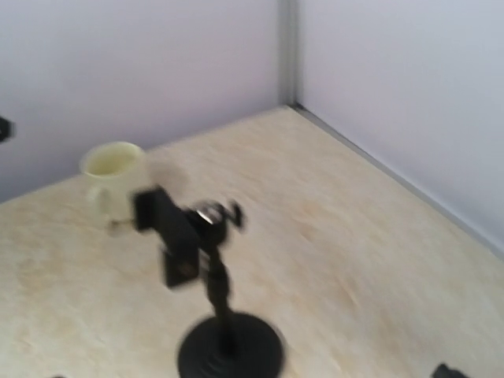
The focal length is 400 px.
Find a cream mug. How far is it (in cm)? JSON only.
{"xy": [128, 173], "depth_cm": 55.7}
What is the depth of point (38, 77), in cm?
61.8
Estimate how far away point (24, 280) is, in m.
0.507
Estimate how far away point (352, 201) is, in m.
0.603
